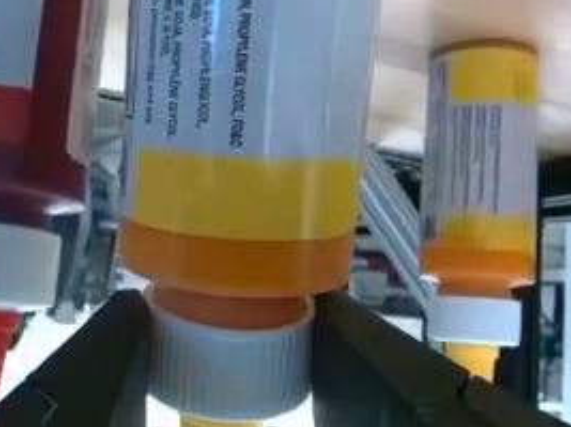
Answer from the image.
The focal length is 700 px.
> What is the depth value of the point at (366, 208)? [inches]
Looking through the camera, the point at (366, 208) is about 15.0 inches away.
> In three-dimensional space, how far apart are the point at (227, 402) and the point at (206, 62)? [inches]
The segment joining the point at (227, 402) and the point at (206, 62) has a length of 1.8 inches.
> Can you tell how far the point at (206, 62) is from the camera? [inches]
The camera sees the point at (206, 62) at a depth of 3.4 inches.
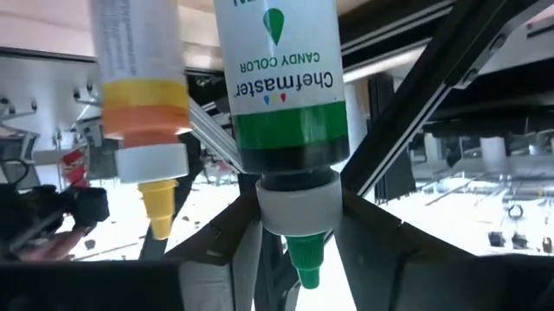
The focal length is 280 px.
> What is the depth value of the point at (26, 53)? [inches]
Looking through the camera, the point at (26, 53) is about 7.7 inches away.
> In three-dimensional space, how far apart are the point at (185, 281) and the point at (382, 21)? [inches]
The segment joining the point at (185, 281) and the point at (382, 21) has a length of 7.5 inches.
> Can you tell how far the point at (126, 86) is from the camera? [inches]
The camera sees the point at (126, 86) at a depth of 4.2 inches.
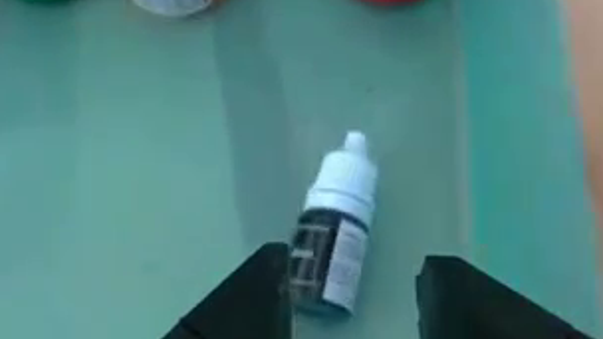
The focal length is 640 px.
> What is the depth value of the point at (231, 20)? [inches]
Looking through the camera, the point at (231, 20) is about 8.3 inches away.
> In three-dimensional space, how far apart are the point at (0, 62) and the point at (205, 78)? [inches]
The segment joining the point at (0, 62) and the point at (205, 78) has a length of 2.7 inches.
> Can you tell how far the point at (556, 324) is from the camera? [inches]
The camera sees the point at (556, 324) at a depth of 3.1 inches.
